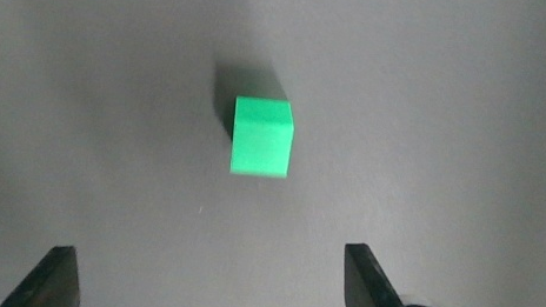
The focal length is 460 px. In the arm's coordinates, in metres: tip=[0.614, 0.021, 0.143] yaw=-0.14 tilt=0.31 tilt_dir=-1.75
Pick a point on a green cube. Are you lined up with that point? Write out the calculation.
Green cube: at (262, 129)
Where the gripper would land: (227, 109)
Gap right in the image ≈ 0.022 m
Gap up in the image ≈ 0.001 m
Image right, in the arm's axes = (cos(yaw), sin(yaw)) = (cos(-0.14), sin(-0.14)) = (0.990, -0.140)
Image up, in the arm's axes = (-sin(yaw), cos(yaw)) = (0.140, 0.990)
Move = gap right × image right + gap up × image up = 0.022 × (0.990, -0.140) + 0.001 × (0.140, 0.990) = (0.022, -0.002) m
Goal = tip + move = (0.614, 0.021) + (0.022, -0.002) = (0.636, 0.019) m
Length of the move = √(0.022² + (-0.002)²) = 0.022 m
Lined up (within 0.02 m)? 0.022 ≥ 0.02, so no
